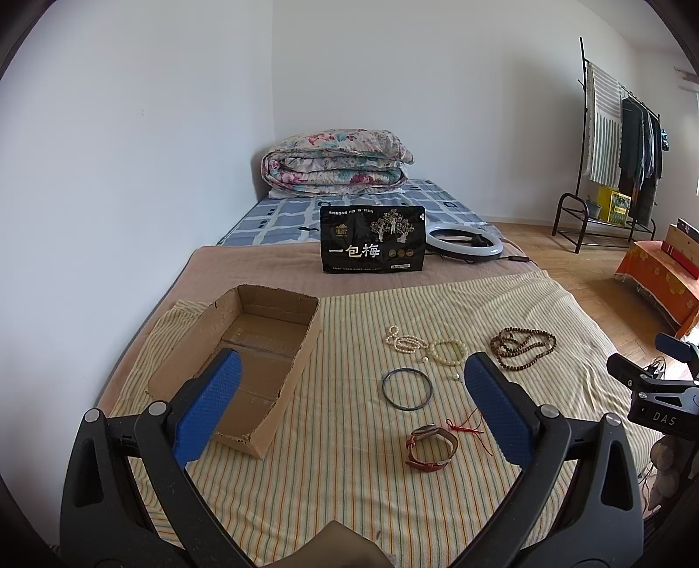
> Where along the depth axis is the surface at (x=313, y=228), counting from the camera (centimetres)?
87.5 cm from the camera.
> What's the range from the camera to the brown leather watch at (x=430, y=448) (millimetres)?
The brown leather watch at (x=430, y=448) sits about 261 mm away.
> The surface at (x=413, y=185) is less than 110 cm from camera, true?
no
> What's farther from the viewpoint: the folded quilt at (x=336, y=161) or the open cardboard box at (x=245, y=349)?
The folded quilt is more distant.
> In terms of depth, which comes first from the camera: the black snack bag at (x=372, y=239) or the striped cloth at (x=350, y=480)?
It's the striped cloth.
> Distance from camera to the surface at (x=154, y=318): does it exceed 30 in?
no
